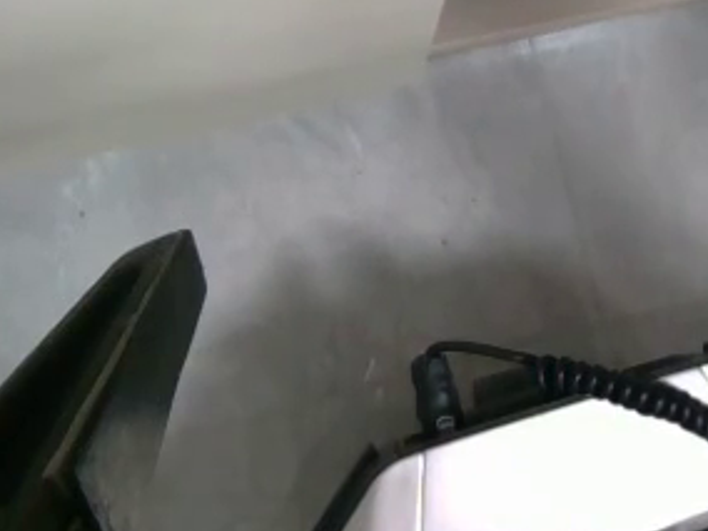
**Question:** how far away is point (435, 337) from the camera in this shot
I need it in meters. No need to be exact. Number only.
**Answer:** 0.70

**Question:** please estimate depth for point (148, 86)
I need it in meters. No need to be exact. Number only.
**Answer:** 0.50

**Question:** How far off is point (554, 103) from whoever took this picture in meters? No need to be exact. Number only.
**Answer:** 0.72

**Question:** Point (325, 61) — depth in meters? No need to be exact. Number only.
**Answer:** 0.54

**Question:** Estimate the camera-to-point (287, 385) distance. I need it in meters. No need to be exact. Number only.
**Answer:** 0.69

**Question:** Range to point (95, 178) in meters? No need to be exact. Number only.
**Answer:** 0.69

